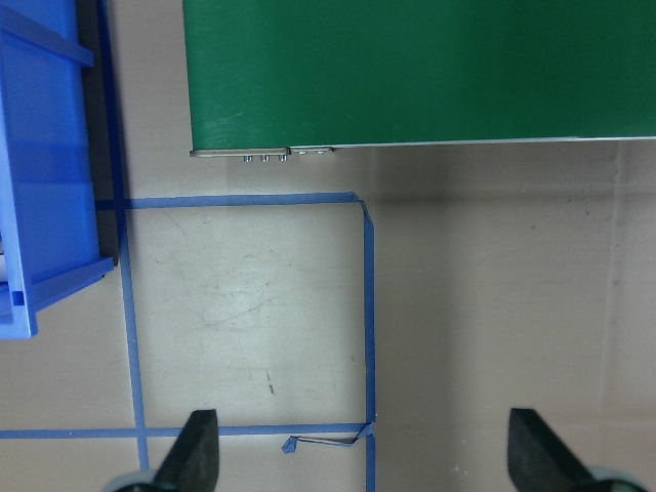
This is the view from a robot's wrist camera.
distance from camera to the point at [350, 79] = 37.3 centimeters.
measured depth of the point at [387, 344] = 48.0 centimeters.
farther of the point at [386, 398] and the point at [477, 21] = The point at [386, 398].
